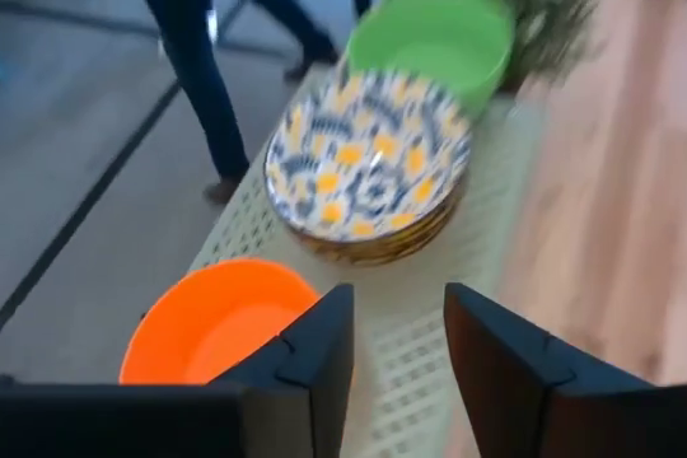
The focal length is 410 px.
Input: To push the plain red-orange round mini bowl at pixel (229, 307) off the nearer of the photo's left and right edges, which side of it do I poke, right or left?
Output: right
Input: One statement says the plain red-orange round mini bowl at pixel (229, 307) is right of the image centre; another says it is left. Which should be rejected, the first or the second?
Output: the first
